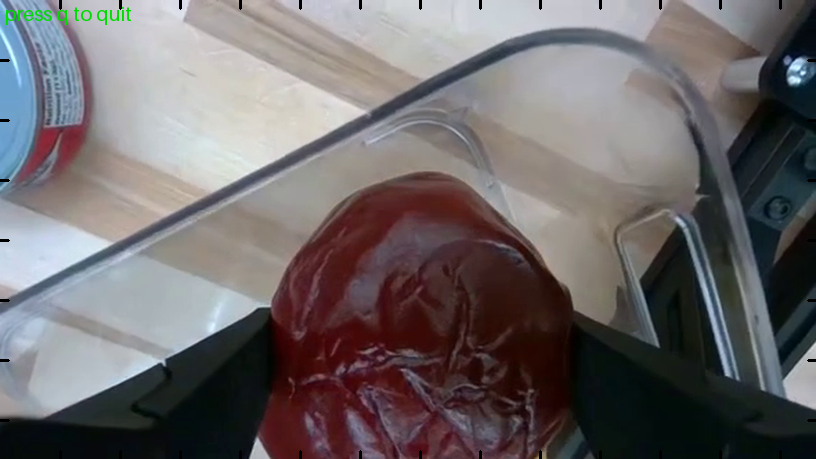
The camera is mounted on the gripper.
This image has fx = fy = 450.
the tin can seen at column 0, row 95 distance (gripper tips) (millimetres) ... 141
